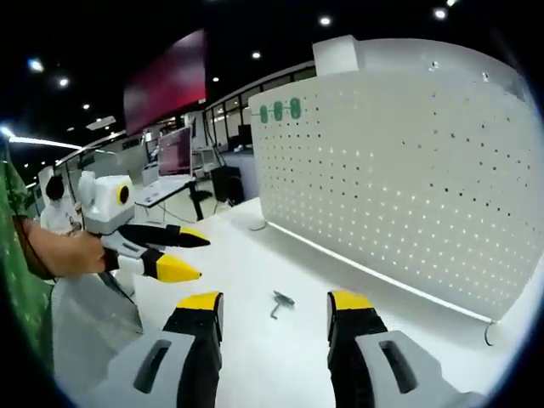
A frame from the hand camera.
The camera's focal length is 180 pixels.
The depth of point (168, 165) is 78.2 centimeters.
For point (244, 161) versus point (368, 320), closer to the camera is point (368, 320).
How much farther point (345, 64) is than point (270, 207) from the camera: 124.7 centimeters.
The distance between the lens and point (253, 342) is 21.6 centimeters.
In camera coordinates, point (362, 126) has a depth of 23.3 centimeters.
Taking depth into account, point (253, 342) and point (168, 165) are 87.5 centimeters apart.
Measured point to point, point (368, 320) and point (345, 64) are 286.1 centimeters apart.
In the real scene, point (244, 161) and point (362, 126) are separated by 238.2 centimeters, point to point.
